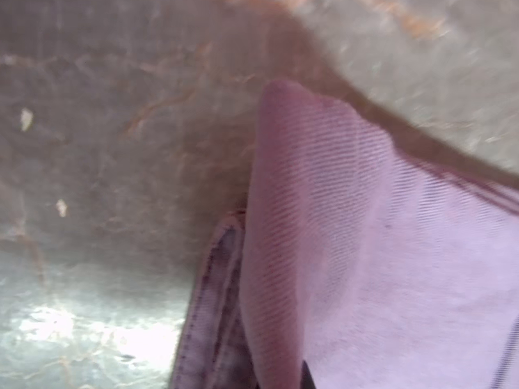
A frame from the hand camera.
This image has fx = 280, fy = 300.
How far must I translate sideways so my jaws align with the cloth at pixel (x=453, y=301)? Maybe 90 millimeters right.
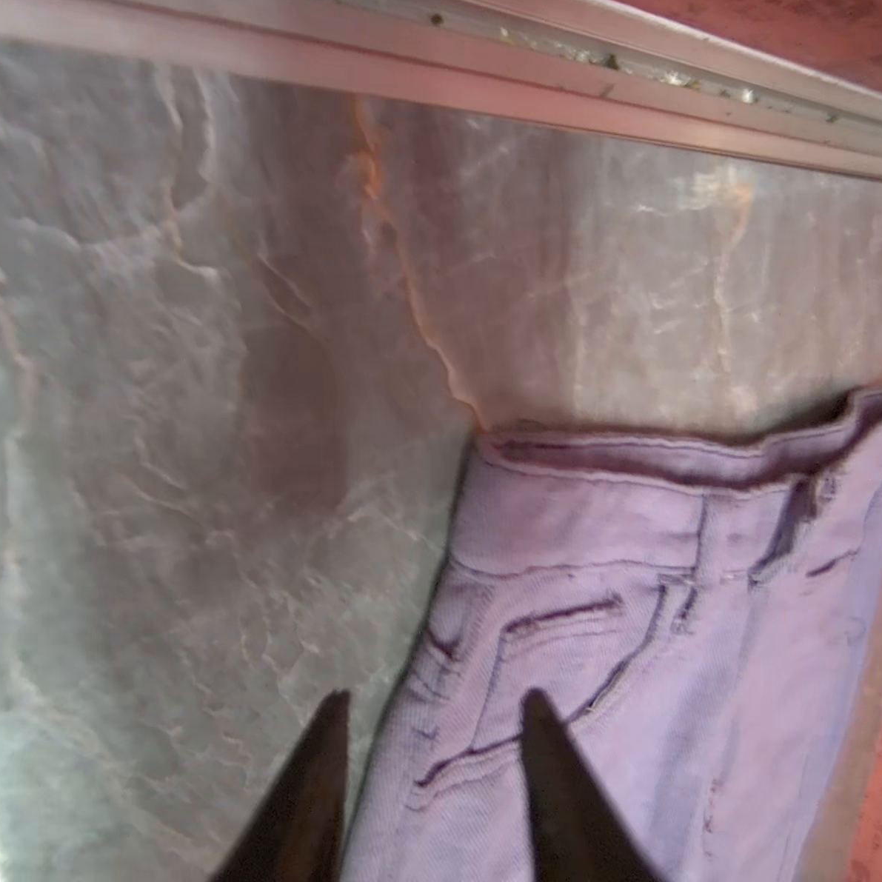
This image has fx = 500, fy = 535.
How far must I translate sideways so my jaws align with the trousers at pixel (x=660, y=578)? Maybe 83 millimeters right.
